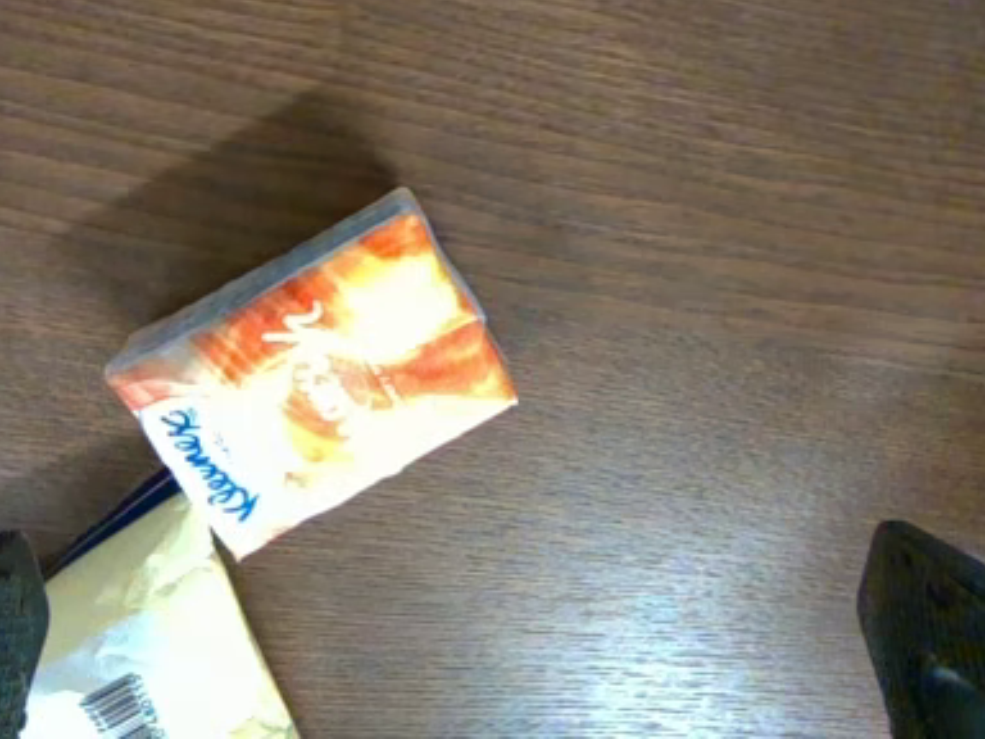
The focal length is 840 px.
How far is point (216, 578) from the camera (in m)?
0.194
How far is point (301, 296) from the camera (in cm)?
16.8
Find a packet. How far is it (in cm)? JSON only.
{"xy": [321, 370], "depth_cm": 17.3}
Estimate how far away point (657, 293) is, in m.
0.210
